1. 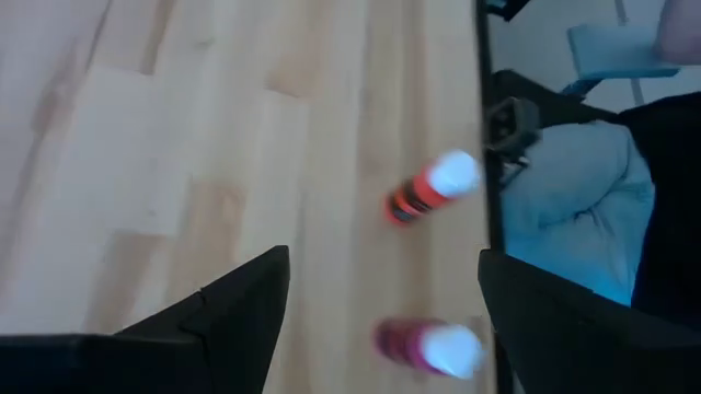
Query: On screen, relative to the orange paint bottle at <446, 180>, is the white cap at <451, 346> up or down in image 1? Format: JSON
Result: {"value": "down"}
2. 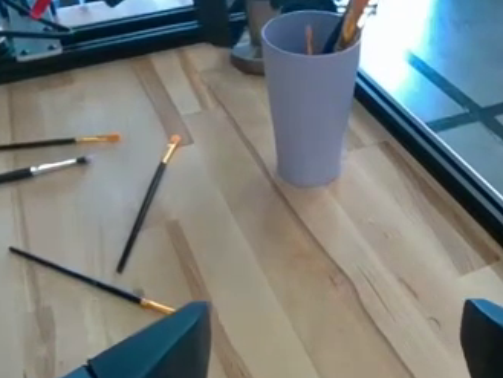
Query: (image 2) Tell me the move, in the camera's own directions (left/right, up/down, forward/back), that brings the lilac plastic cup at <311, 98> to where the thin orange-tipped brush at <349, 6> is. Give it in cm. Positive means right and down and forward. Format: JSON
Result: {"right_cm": 3, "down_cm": -5, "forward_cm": -3}
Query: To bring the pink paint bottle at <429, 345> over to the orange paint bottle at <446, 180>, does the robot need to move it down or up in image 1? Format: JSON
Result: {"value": "up"}
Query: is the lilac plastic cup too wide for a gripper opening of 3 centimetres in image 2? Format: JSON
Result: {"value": true}
